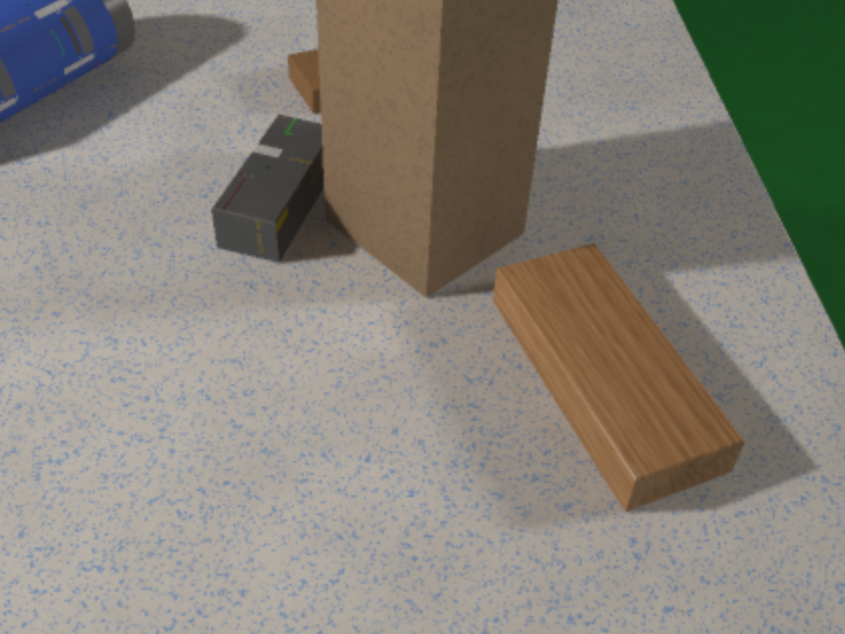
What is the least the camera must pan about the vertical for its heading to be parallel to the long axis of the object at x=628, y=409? 24°
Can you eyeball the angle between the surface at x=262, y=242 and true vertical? 0°
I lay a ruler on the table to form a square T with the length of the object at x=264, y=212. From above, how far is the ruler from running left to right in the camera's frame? 15°
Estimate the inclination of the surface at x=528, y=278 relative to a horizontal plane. 0°
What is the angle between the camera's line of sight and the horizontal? 47°
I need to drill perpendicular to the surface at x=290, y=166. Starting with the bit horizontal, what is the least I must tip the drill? 90°
